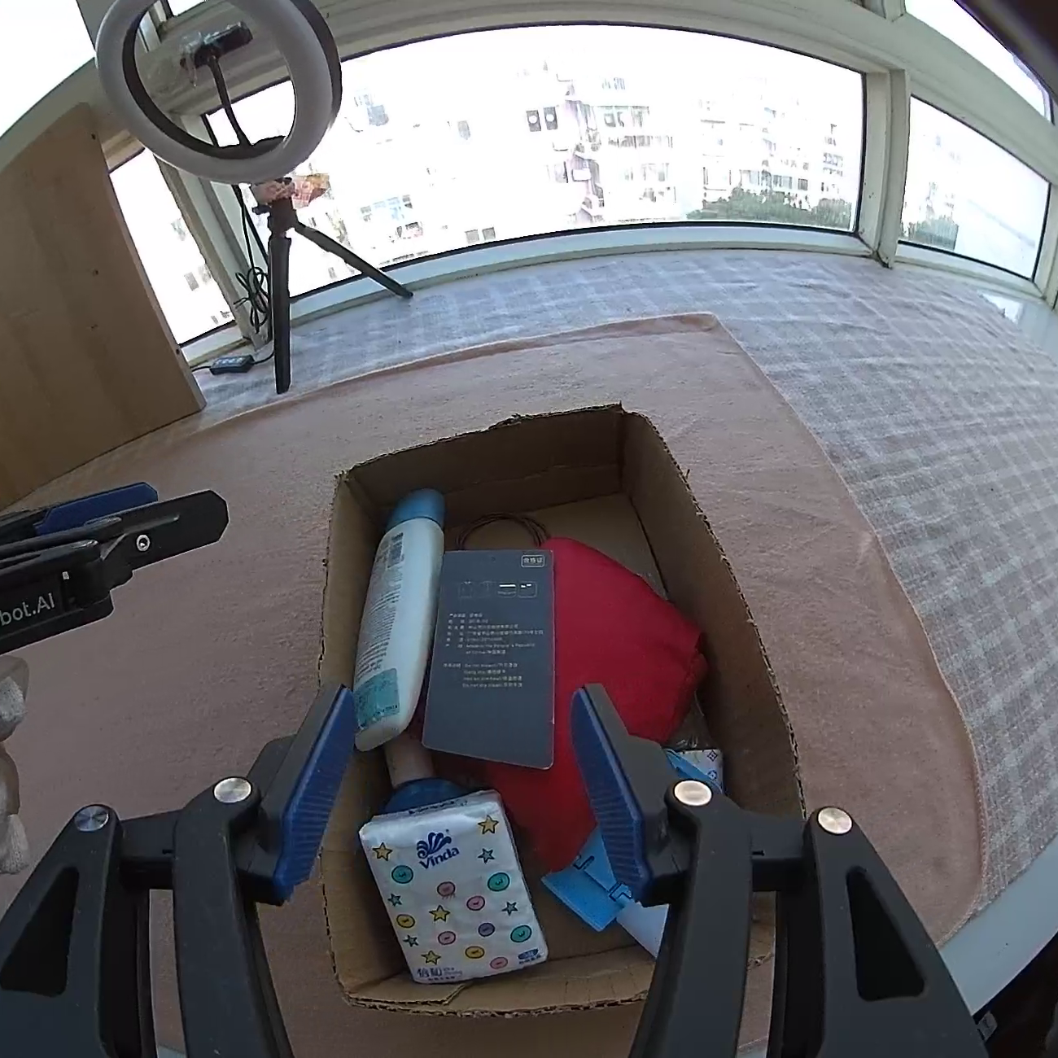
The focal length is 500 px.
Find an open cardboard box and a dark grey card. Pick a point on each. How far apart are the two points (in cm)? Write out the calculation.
Open cardboard box: pixel (719, 597), depth ≈ 19.2 cm
Dark grey card: pixel (496, 652), depth ≈ 19.9 cm
Offset in the image plane ≈ 9.7 cm
Depth offset = 19.9 − 19.2 = 0.7 cm
Total distance = √(offset in the image plane² + depth offset²) = √(9.7² + 0.7²) = 9.7 cm
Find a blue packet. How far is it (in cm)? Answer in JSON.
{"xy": [585, 884], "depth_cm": 16.9}
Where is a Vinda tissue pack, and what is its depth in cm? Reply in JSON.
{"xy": [455, 884], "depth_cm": 15.4}
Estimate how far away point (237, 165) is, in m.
0.306
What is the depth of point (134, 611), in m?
0.336
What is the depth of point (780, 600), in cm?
23.5
